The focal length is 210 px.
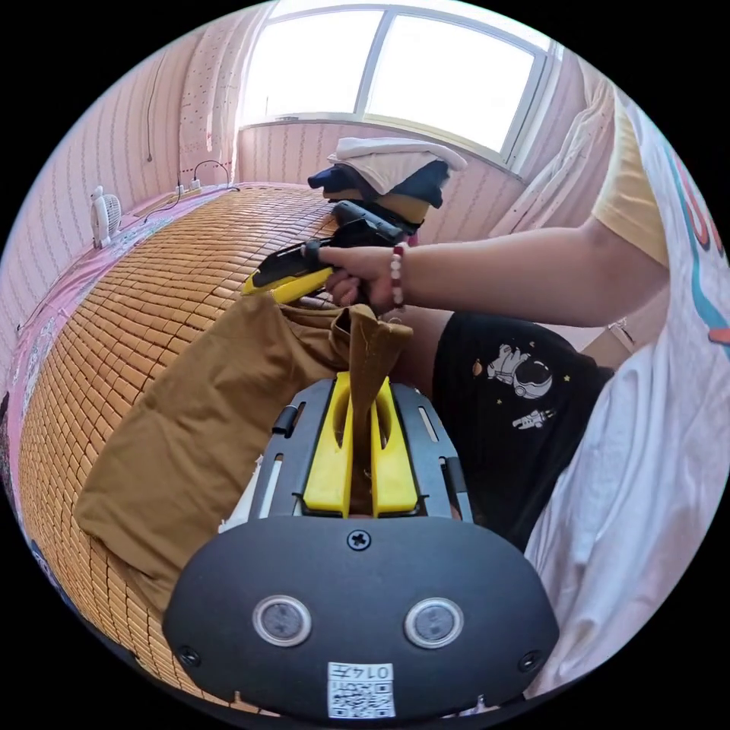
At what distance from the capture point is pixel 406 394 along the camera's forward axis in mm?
103

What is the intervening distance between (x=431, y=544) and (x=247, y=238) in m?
0.597

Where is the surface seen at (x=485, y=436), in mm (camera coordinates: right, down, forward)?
(119, 65, 194)

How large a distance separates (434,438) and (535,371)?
0.166 meters

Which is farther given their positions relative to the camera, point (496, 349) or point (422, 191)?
point (422, 191)

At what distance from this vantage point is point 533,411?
161mm

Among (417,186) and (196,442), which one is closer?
(196,442)

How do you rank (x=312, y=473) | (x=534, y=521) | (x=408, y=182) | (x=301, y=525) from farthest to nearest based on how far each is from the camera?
(x=408, y=182) → (x=534, y=521) → (x=312, y=473) → (x=301, y=525)

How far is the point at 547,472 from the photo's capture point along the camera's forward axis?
132 mm

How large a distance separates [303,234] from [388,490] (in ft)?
1.806

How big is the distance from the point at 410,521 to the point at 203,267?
518 millimetres

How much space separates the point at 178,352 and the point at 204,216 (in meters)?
0.640

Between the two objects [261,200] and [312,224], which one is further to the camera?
[261,200]

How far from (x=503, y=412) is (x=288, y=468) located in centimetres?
19.7

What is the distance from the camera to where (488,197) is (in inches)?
35.75

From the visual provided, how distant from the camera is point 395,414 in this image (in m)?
0.093

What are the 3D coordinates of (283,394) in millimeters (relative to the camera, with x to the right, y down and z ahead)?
(-92, 23, 220)

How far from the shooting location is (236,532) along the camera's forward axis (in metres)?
0.042

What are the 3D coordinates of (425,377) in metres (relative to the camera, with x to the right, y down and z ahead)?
(0.074, 0.007, 0.273)

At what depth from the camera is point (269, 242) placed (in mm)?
400

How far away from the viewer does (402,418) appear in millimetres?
90

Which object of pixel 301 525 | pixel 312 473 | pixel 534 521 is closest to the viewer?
pixel 301 525

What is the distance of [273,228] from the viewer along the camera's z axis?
44.2 cm
